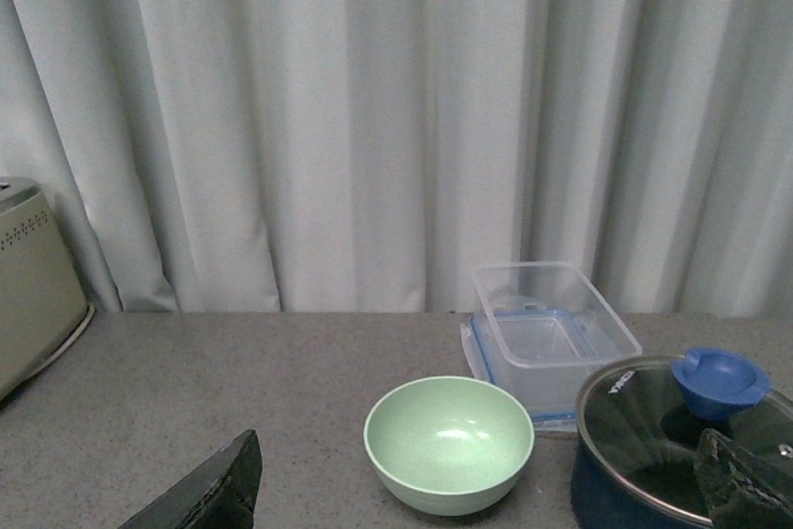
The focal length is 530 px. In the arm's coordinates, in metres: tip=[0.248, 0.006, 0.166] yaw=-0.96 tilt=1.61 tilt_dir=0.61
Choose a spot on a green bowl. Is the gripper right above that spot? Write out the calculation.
Green bowl: at (450, 444)
Where the gripper would land: below the image
Gap right in the image ≈ 0.006 m
Gap up in the image ≈ 0.289 m
Image right, in the arm's axes = (cos(yaw), sin(yaw)) = (cos(-0.96), sin(-0.96)) = (0.574, -0.819)
Image up, in the arm's axes = (-sin(yaw), cos(yaw)) = (0.819, 0.574)
Move = gap right × image right + gap up × image up = 0.006 × (0.574, -0.819) + 0.289 × (0.819, 0.574) = (0.240, 0.161) m
Goal = tip + move = (0.248, 0.006) + (0.240, 0.161) = (0.488, 0.167) m
Length of the move = √(0.240² + 0.161²) = 0.289 m
Lined up (within 0.02 m)? 0.289 ≥ 0.02, so no
